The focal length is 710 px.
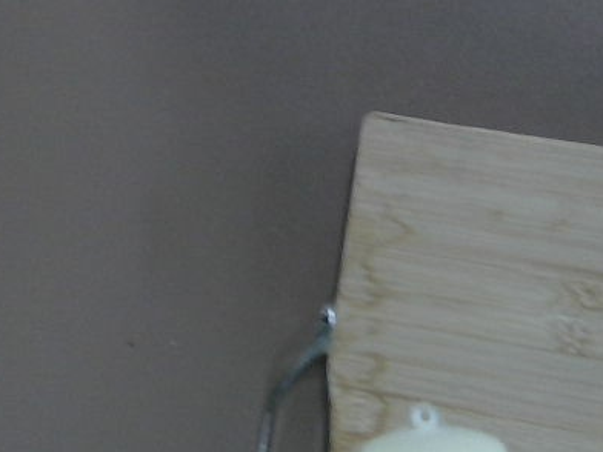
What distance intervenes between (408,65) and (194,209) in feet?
0.290

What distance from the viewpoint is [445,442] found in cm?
17.7

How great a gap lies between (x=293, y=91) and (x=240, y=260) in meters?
0.061

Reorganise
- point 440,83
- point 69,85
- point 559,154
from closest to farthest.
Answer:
point 559,154, point 440,83, point 69,85

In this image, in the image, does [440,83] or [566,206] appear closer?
[566,206]

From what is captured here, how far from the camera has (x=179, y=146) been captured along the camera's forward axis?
0.250 meters

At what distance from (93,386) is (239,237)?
74mm

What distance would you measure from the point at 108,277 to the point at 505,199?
0.139 metres

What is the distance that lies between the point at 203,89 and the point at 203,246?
2.13 inches

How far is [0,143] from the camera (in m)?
0.262

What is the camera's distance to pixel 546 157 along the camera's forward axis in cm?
21.1

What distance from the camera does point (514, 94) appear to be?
0.229 meters

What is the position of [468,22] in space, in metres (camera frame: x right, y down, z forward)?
(0.056, -0.068, 0.231)

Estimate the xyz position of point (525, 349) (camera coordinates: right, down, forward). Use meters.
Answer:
(0.068, 0.038, 0.215)

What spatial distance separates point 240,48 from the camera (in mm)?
245

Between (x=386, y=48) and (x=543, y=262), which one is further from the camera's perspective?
(x=386, y=48)

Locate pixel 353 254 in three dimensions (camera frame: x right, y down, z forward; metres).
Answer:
(0.016, 0.009, 0.223)

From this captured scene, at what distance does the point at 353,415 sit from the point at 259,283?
0.055 metres

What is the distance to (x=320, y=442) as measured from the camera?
244 mm

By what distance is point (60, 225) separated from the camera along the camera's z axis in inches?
10.21

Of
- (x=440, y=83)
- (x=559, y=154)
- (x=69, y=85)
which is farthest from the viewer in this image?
(x=69, y=85)

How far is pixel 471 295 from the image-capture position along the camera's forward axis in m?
0.217

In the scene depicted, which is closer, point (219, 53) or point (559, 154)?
point (559, 154)
